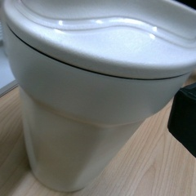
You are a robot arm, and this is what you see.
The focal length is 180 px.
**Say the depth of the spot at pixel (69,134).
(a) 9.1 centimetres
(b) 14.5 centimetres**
a

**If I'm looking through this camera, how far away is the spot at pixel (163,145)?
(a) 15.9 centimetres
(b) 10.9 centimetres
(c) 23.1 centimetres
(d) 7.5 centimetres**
c

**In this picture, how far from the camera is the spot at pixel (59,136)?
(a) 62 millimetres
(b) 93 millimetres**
b

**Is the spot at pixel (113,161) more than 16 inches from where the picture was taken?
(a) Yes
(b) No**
b

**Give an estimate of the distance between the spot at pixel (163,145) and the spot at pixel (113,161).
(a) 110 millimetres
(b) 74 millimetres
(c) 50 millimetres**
b

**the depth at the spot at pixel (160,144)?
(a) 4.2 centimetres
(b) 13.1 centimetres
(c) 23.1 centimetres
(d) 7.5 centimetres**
c

